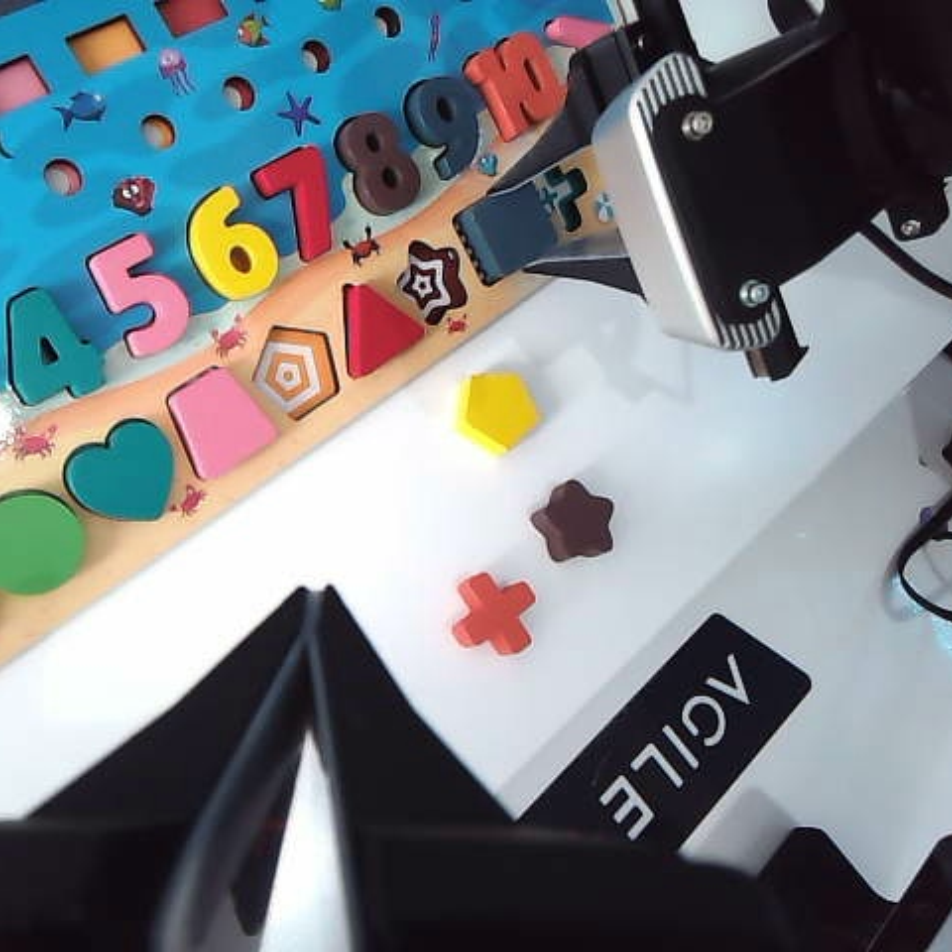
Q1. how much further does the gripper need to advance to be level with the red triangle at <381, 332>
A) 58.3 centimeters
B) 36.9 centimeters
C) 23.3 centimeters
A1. C) 23.3 centimeters

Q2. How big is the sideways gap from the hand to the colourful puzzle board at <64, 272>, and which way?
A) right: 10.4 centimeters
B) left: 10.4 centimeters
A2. B) left: 10.4 centimeters

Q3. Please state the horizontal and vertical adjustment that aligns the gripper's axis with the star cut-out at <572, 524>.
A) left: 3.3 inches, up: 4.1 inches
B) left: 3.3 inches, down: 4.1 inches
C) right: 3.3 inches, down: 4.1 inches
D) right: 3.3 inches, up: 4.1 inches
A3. C) right: 3.3 inches, down: 4.1 inches

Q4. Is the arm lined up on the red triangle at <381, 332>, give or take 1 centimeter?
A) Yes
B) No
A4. B) No

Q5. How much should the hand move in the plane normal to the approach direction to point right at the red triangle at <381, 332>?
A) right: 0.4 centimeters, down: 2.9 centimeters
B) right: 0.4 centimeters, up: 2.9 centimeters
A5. A) right: 0.4 centimeters, down: 2.9 centimeters

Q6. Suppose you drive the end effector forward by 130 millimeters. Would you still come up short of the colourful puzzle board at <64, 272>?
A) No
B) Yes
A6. B) Yes

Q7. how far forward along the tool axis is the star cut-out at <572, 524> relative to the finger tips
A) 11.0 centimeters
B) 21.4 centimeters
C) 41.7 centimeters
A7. B) 21.4 centimeters

